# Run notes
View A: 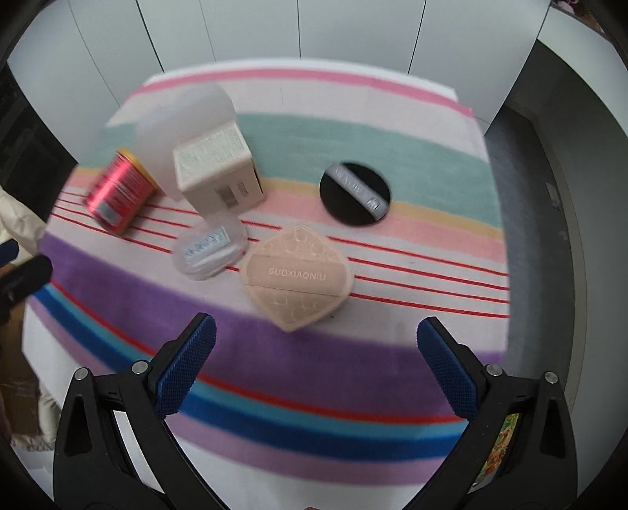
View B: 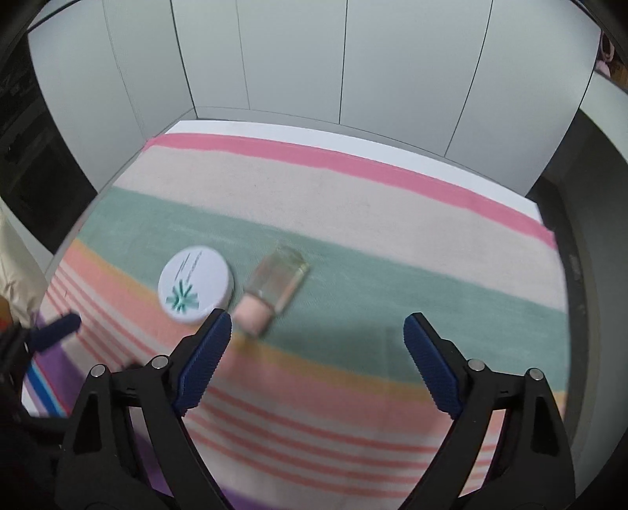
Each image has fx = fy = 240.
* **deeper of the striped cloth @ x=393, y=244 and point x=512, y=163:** Point x=512, y=163.
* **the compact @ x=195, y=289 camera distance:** 14 cm.
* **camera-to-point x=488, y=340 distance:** 14 cm.
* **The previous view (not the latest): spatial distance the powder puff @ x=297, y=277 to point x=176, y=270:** 10 cm.
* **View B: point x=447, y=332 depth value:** 14 cm.
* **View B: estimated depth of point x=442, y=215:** 20 cm.
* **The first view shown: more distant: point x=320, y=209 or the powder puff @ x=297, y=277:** Point x=320, y=209.
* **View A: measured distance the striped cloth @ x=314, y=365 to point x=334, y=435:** 5 cm.
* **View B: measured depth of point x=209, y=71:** 90 cm.
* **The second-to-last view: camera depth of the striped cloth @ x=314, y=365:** 14 cm.
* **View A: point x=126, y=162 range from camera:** 14 cm.
